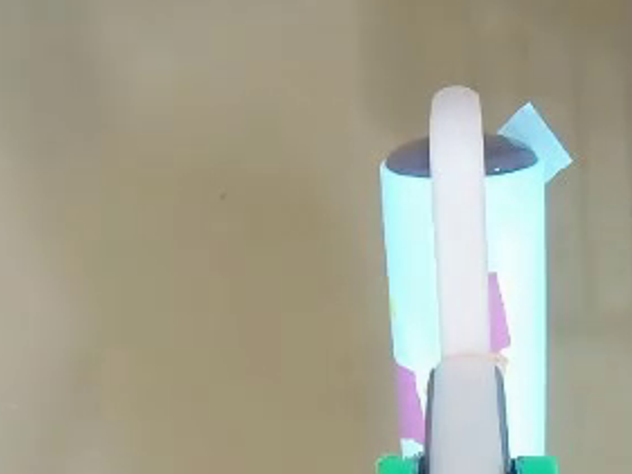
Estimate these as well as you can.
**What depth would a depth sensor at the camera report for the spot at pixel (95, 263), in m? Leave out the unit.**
0.429

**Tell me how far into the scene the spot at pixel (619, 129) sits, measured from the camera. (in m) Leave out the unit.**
0.418

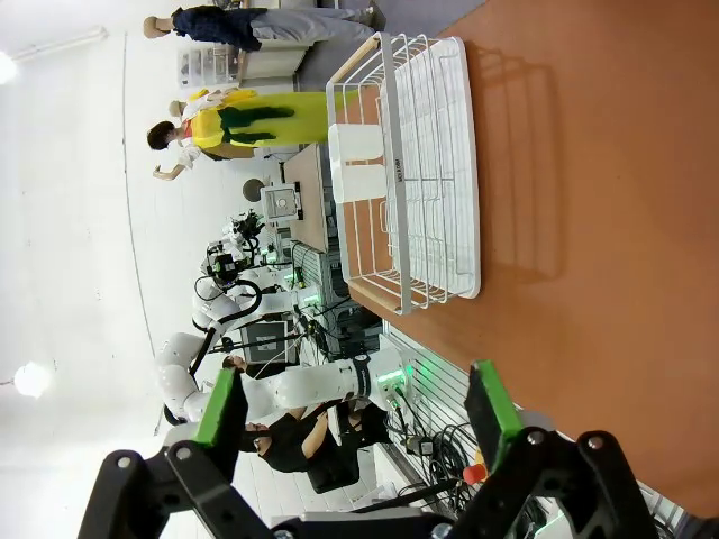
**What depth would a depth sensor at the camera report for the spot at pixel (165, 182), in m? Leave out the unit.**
4.018

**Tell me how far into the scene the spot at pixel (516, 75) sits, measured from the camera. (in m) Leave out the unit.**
0.475

